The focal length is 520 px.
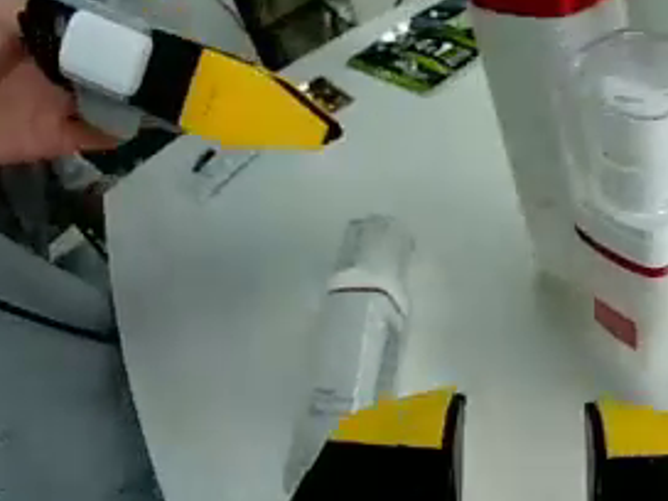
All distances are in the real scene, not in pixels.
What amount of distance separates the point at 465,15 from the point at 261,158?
0.20 metres

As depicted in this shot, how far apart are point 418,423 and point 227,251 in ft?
0.72

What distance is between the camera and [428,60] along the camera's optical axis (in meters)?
0.35

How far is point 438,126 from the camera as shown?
0.969 ft

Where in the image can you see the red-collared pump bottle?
(546, 38)

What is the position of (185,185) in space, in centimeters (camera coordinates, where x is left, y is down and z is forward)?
(11.3, -4.3, 37.7)

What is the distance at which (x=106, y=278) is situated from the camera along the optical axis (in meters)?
0.35

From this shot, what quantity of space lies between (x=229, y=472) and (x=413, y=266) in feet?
0.41

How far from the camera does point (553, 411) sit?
16.1 centimetres

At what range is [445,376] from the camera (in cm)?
18.9

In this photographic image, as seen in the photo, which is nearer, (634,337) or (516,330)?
(634,337)

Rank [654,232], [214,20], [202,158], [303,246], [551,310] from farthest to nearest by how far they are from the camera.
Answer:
[214,20] > [202,158] > [303,246] > [551,310] > [654,232]

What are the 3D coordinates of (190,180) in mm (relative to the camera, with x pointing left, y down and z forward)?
(110, -47, 379)

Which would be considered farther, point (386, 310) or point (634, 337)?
point (386, 310)

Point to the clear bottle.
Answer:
(347, 337)

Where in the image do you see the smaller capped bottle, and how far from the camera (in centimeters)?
[642,209], 8.8 centimeters

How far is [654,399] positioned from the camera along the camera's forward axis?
142mm

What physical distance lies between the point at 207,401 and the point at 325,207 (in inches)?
4.84

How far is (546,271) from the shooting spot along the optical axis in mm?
191

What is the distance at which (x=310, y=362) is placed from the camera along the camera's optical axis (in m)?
0.19
